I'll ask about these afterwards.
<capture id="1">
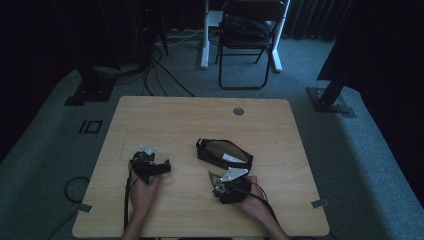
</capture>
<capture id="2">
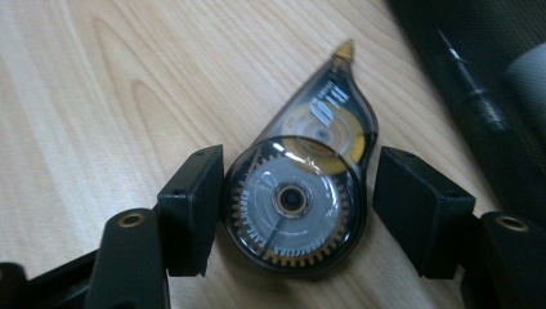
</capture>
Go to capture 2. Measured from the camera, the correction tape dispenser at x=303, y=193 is 8.2 centimetres away.
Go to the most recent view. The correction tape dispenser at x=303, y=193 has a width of 4.1 centimetres.
